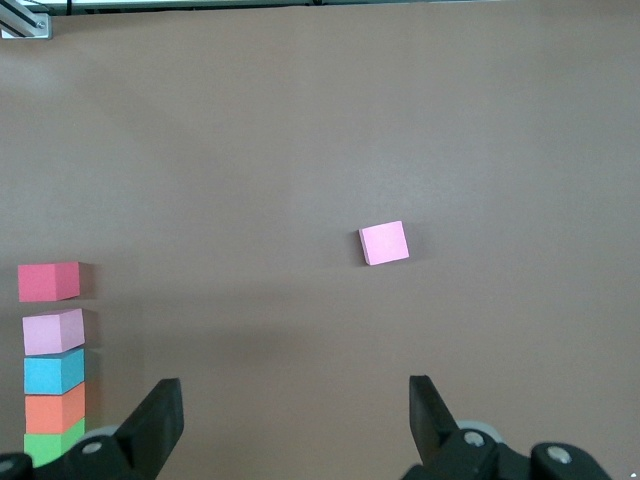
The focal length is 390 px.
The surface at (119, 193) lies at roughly 668 millimetres from the camera.
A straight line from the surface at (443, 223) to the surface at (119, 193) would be 561 millimetres long.
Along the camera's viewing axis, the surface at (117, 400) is 678 millimetres out.
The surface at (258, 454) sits 674 millimetres from the camera.
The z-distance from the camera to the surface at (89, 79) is 665 millimetres.
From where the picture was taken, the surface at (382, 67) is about 654 millimetres away.
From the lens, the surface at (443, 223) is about 658 millimetres away.
